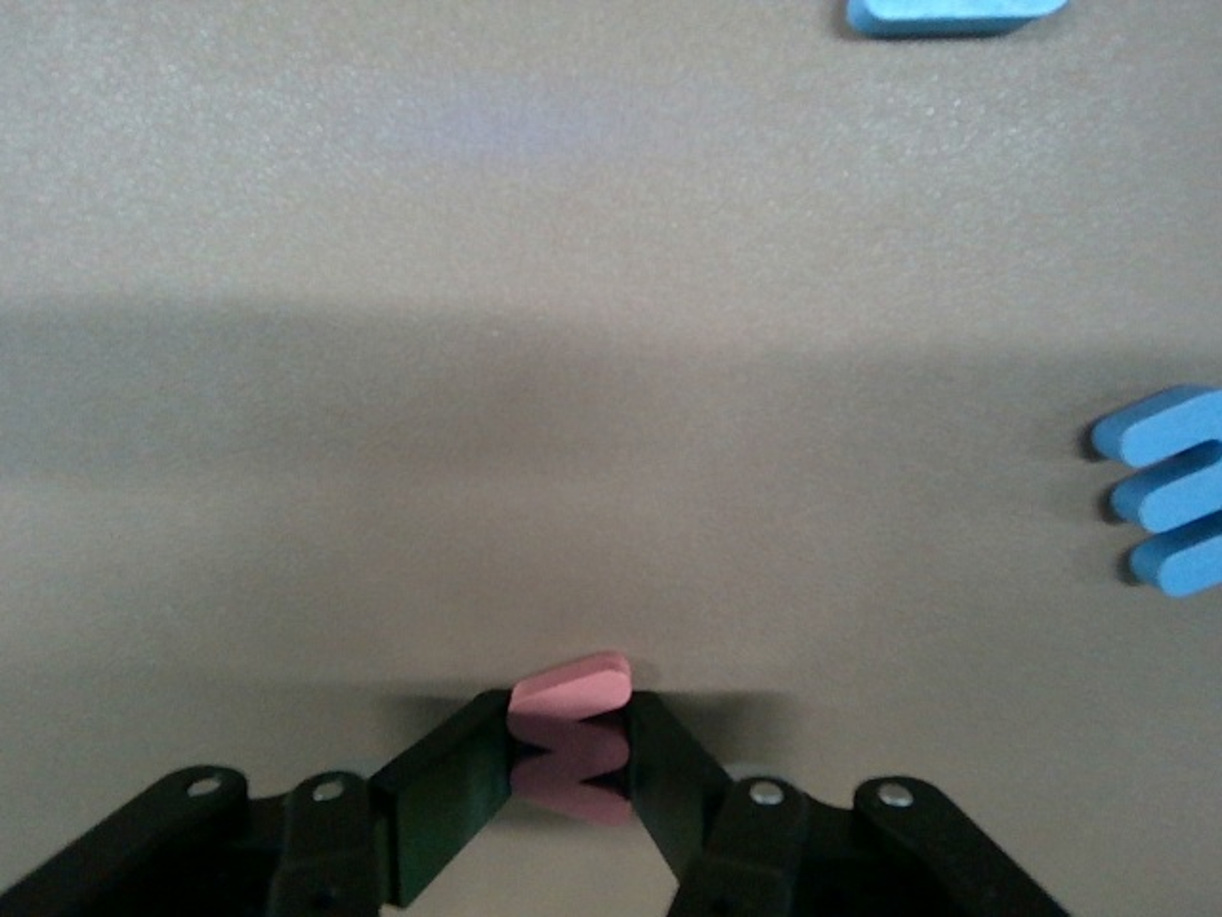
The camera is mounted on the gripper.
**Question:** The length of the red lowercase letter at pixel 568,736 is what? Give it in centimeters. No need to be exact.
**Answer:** ~3 centimeters

